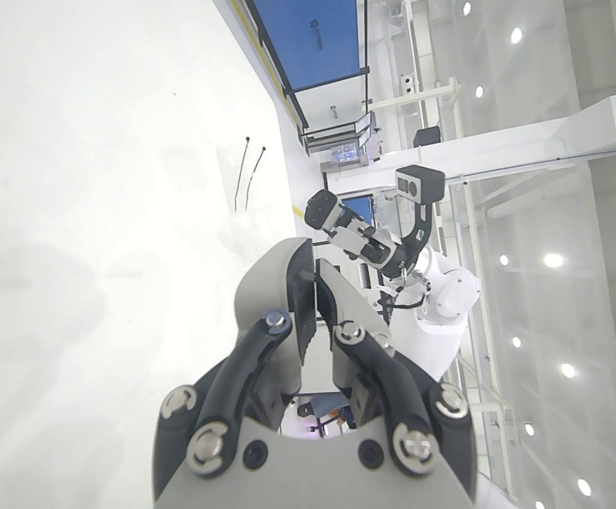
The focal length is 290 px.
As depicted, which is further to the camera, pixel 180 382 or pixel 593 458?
pixel 593 458

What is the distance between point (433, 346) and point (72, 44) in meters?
0.515

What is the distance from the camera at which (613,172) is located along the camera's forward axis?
2772mm

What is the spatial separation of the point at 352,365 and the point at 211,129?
1.204 ft

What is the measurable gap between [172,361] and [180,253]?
0.097 meters

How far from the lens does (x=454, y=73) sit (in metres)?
4.608

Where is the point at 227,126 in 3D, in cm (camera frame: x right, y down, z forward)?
(-11.9, -18.8, 41.0)

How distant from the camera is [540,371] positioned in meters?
3.812

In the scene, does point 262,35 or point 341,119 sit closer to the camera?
point 262,35

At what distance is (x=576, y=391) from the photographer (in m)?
3.275

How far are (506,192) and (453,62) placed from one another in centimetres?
242.3

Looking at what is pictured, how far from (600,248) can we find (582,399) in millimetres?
1888

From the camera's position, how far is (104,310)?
0.592ft

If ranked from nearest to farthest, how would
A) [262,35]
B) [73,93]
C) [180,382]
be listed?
1. [73,93]
2. [180,382]
3. [262,35]

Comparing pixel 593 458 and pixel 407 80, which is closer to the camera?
pixel 593 458

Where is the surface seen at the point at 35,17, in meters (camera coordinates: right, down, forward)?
(-0.163, -0.141, 0.163)

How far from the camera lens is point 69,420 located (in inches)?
5.86

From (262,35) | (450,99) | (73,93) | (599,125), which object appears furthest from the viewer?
(450,99)

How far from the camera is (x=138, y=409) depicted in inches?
7.54

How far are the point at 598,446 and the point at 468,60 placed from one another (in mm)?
5598

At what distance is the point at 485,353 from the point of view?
14.835 feet

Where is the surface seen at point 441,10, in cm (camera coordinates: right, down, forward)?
(224.9, -412.0, 458.8)

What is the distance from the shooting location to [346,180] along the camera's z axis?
4.294 metres
